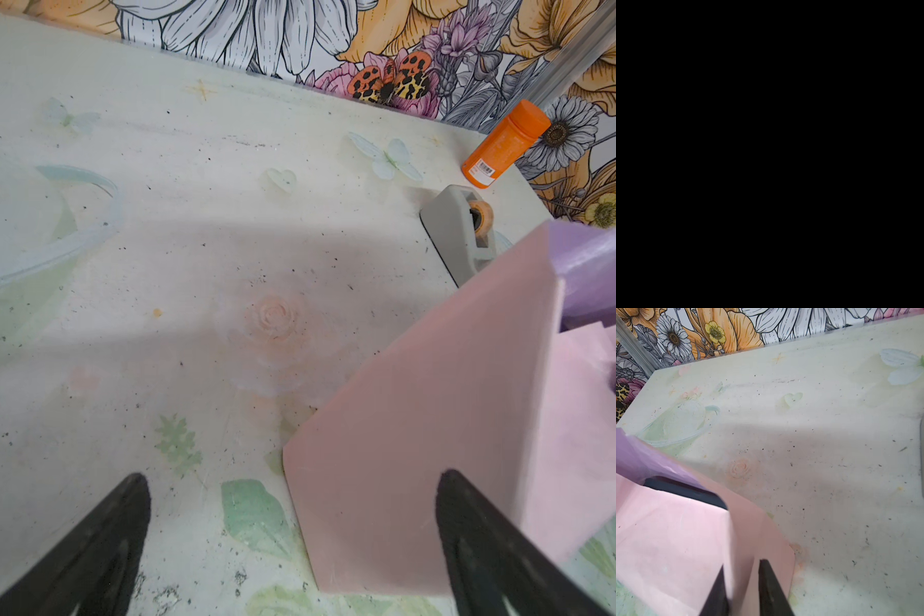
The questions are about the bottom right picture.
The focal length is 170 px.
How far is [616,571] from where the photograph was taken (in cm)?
11.4

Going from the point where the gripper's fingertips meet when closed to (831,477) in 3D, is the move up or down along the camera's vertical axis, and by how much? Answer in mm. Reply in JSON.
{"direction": "up", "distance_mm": 34}

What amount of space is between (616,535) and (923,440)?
0.335 metres

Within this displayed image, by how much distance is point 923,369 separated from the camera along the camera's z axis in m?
0.291

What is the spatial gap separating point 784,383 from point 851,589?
33.3 cm

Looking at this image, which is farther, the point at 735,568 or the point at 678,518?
the point at 678,518

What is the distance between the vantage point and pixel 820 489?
9.49 inches

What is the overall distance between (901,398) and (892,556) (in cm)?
20.2

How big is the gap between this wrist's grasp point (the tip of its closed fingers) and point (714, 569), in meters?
0.020

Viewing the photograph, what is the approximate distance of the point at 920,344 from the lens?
315mm

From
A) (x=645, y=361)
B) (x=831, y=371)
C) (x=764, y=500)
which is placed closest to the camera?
(x=764, y=500)

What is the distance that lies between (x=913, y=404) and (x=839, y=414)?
8.8 cm

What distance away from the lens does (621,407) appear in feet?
1.917

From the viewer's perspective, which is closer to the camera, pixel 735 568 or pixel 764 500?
pixel 735 568

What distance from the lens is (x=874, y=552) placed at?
19.4 centimetres

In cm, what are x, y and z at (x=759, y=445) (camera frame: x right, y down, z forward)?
(-2.1, -2.6, 30.6)

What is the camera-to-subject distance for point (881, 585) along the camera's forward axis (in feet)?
0.590

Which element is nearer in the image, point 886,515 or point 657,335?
point 886,515

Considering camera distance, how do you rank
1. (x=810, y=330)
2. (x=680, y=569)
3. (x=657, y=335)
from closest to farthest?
(x=680, y=569)
(x=810, y=330)
(x=657, y=335)

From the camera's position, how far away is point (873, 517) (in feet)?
0.692

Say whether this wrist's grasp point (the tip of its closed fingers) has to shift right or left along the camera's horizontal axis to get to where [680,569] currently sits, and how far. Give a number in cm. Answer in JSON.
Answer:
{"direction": "left", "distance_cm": 4.4}

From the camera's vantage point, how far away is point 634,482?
0.466ft

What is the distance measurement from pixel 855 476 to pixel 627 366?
0.814 m

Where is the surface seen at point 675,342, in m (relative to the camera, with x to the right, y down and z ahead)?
(-0.320, -0.378, 0.560)

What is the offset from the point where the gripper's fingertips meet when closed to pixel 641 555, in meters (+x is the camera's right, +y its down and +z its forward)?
(-0.081, 0.010, 0.022)

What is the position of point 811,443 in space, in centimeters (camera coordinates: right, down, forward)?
(6.0, -2.4, 27.8)

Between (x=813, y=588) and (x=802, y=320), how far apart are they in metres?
0.496
